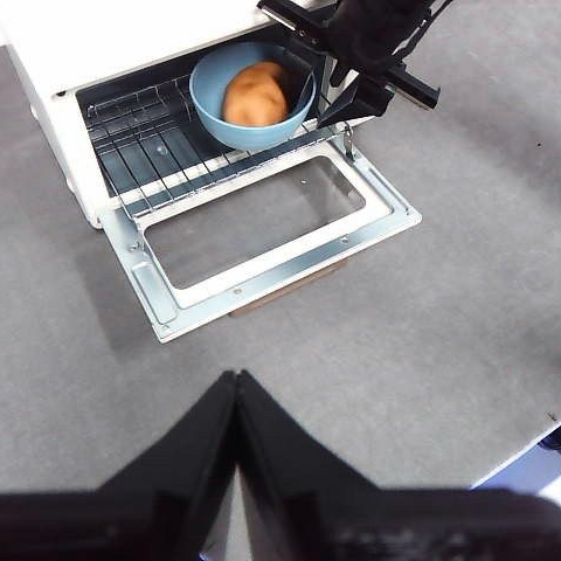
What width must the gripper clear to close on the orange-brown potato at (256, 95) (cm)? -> approx. 5.7 cm
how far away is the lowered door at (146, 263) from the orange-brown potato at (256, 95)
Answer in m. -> approx. 0.192 m
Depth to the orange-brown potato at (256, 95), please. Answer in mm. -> approx. 506 mm
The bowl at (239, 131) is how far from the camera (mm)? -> approx. 498 mm
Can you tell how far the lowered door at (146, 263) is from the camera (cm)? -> approx. 50.9 cm
